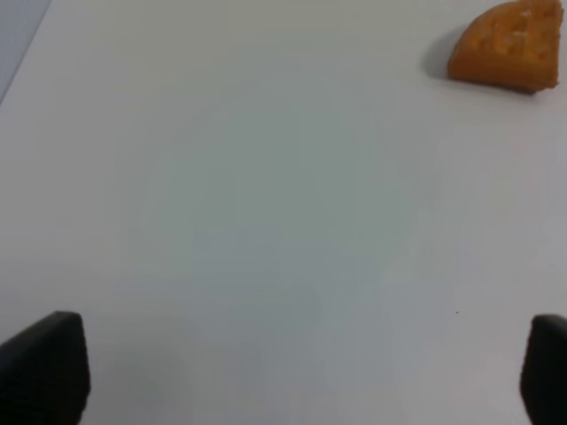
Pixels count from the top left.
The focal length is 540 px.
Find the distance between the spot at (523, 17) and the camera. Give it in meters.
Around 0.438m.
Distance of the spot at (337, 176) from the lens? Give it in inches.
It's 16.8in away.
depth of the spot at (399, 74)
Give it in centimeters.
Approximately 48.8cm.
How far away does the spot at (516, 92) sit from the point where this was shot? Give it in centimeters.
Roughly 47.6cm from the viewpoint.
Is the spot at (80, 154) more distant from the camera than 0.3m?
yep
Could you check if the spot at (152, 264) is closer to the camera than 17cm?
nope
